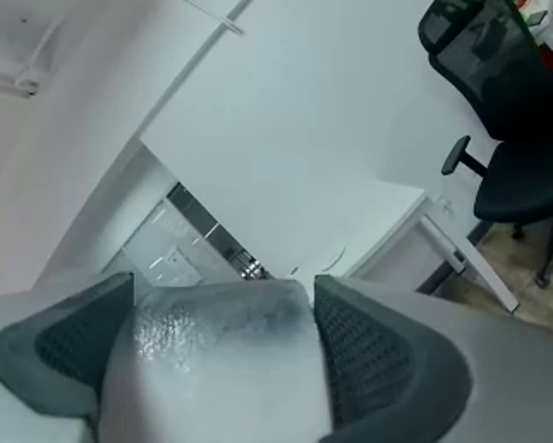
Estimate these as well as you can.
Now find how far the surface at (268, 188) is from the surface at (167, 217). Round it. The vector from the surface at (167, 217) to the surface at (268, 188) has a length of 3.1 meters.
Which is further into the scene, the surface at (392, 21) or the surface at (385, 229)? Comparing the surface at (385, 229) and the surface at (392, 21), the more distant object is the surface at (392, 21).
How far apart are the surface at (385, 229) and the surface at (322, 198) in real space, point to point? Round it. The 3D distance between the surface at (385, 229) and the surface at (322, 198) comes to 0.6 meters.
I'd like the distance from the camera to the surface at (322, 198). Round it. The camera sees the surface at (322, 198) at a depth of 1.7 meters.
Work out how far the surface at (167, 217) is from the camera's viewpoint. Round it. From the lens, the surface at (167, 217) is about 4.2 meters away.
